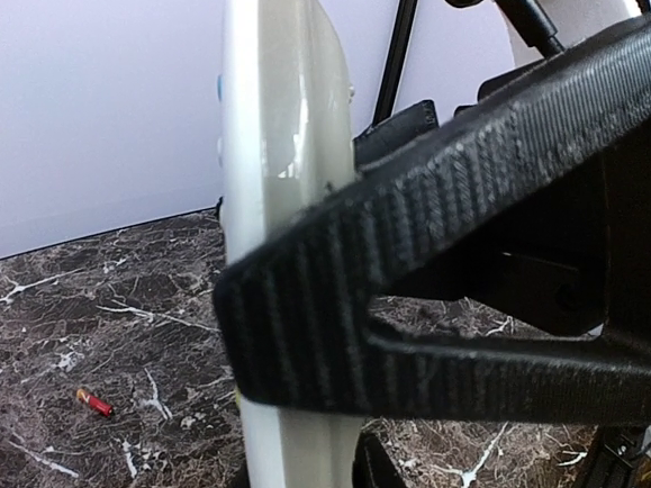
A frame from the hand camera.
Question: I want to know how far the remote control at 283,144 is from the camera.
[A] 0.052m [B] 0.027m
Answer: [A]

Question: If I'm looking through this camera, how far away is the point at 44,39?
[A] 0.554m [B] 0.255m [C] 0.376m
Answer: [C]

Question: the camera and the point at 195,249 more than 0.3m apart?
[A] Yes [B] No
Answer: [A]

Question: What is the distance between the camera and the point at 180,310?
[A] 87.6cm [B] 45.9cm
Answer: [B]

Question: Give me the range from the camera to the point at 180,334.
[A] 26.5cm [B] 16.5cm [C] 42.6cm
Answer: [C]

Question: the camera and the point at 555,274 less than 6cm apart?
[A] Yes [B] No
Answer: [B]

